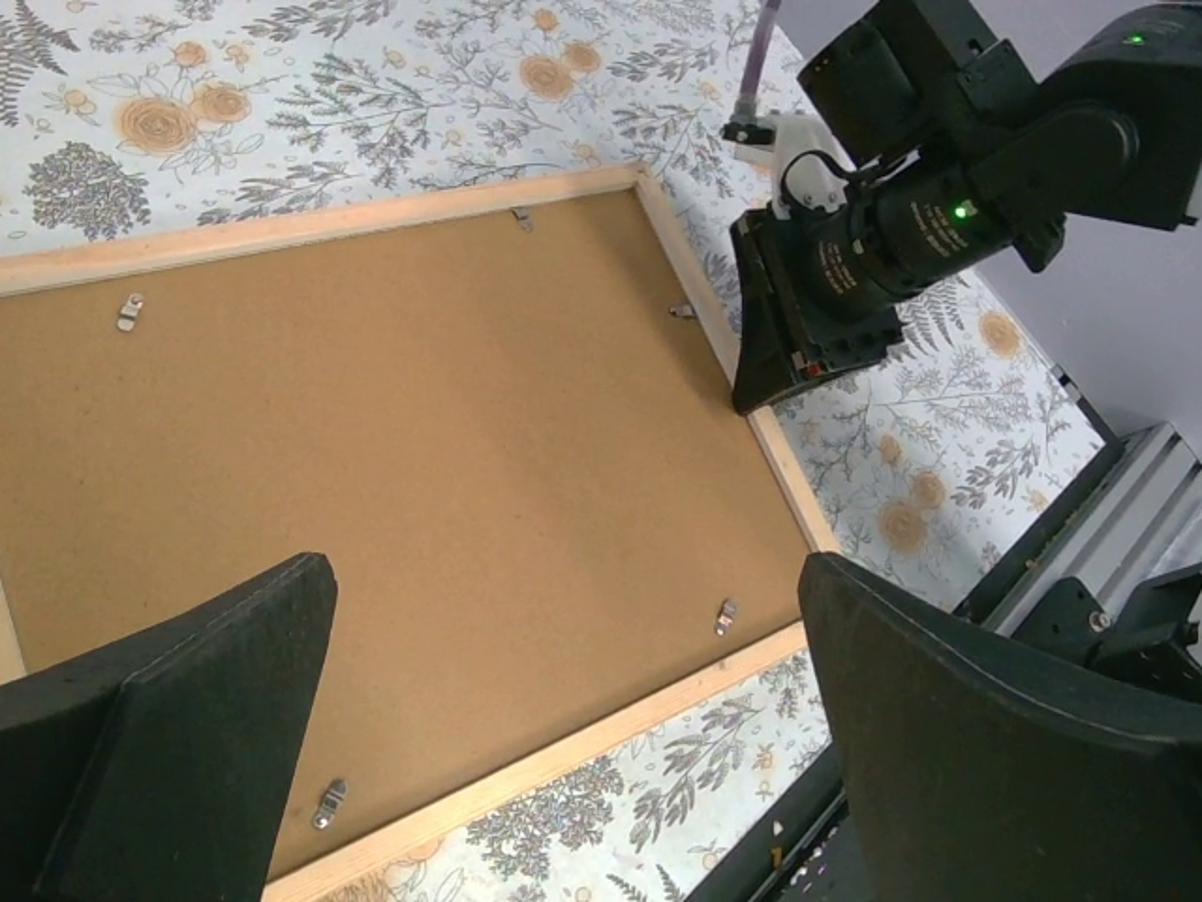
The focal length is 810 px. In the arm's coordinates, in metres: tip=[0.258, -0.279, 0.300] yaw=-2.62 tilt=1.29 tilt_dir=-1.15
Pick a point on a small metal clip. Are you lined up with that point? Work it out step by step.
Small metal clip: pixel (331, 799)
Going straight down, the gripper lands at: (377, 705)
Gap right in the image ≈ -0.016 m
Gap up in the image ≈ -0.043 m
Image right, in the arm's axes = (cos(yaw), sin(yaw)) = (cos(-2.62), sin(-2.62)) = (-0.867, -0.498)
Image up, in the arm's axes = (-sin(yaw), cos(yaw)) = (0.498, -0.867)
Move = gap right × image right + gap up × image up = -0.016 × (-0.867, -0.498) + (-0.043) × (0.498, -0.867) = (-0.008, 0.045) m
New position = tip + move = (0.258, -0.279) + (-0.008, 0.045) = (0.250, -0.234) m
Length of the move = √((-0.008)² + 0.045²) = 0.046 m
Lined up (within 0.02 m)? 0.046 ≥ 0.02, so no
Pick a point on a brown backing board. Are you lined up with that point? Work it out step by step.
Brown backing board: pixel (421, 399)
Going straight down, the gripper lands at: (377, 705)
Gap right in the image ≈ 0.008 m
Gap up in the image ≈ 0.167 m
Image right, in the arm's axes = (cos(yaw), sin(yaw)) = (cos(-2.62), sin(-2.62)) = (-0.867, -0.498)
Image up, in the arm's axes = (-sin(yaw), cos(yaw)) = (0.498, -0.867)
Move = gap right × image right + gap up × image up = 0.008 × (-0.867, -0.498) + 0.167 × (0.498, -0.867) = (0.076, -0.149) m
New position = tip + move = (0.258, -0.279) + (0.076, -0.149) = (0.334, -0.428) m
Length of the move = √(0.076² + (-0.149)²) = 0.167 m
Lined up (within 0.02 m)? 0.167 ≥ 0.02, so no
